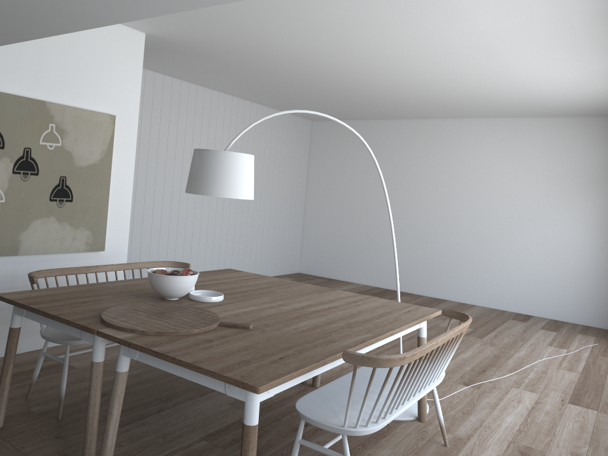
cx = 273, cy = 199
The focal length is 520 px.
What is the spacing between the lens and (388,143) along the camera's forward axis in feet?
29.1

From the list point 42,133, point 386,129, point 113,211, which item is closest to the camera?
point 42,133

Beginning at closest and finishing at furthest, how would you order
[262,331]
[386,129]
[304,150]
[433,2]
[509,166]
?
[262,331], [433,2], [509,166], [386,129], [304,150]

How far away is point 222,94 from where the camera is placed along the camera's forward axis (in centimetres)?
770

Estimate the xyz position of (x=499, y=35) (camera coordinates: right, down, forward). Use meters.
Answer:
(1.81, -1.32, 4.21)

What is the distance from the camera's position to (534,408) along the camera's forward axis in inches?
154

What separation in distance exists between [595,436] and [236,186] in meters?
2.92

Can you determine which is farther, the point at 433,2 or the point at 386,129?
the point at 386,129

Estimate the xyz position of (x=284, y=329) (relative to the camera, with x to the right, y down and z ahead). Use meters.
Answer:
(0.06, 0.66, 2.69)

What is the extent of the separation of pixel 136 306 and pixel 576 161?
264 inches

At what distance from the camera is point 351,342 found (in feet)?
8.32

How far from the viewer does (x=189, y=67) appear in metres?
6.23

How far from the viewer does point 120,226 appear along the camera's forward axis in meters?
4.90

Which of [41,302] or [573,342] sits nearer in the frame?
[41,302]

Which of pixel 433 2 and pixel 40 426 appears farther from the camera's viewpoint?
pixel 433 2

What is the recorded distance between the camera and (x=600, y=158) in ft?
23.2

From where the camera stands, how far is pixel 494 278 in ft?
25.6

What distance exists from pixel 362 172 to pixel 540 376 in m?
4.94

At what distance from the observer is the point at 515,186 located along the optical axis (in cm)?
768

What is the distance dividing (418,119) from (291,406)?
6107mm

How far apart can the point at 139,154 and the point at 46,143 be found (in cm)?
237

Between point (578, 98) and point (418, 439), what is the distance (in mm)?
4818

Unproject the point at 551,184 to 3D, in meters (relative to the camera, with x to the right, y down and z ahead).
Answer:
(3.93, -0.21, 7.41)
